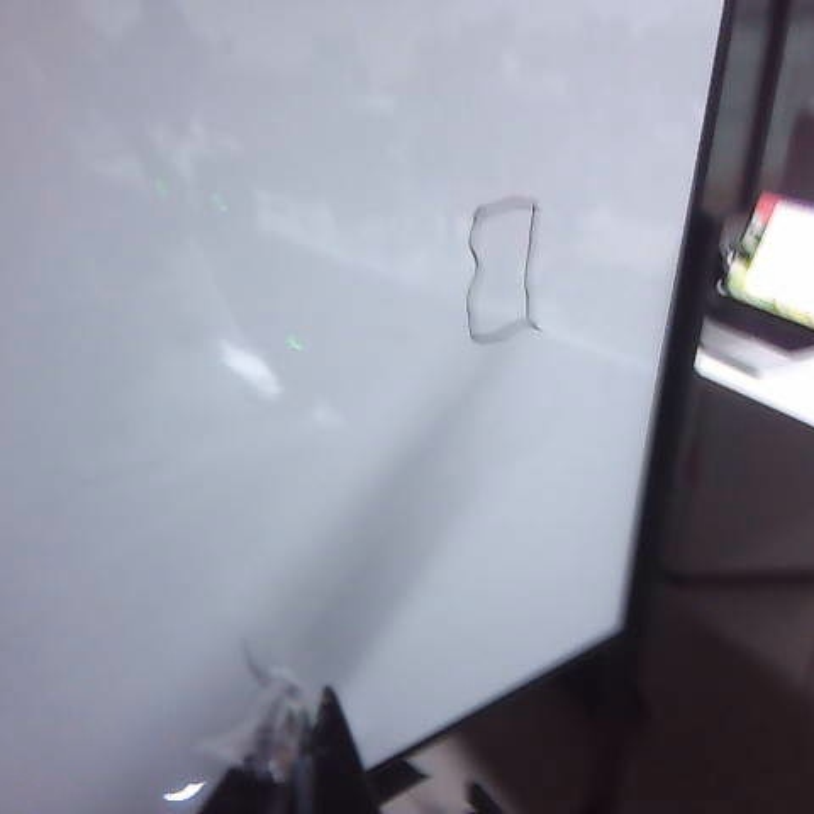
1. How far are the fingers' ends from the whiteboard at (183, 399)? Report lengths in millimetres. A rough figure will do.
409 millimetres.
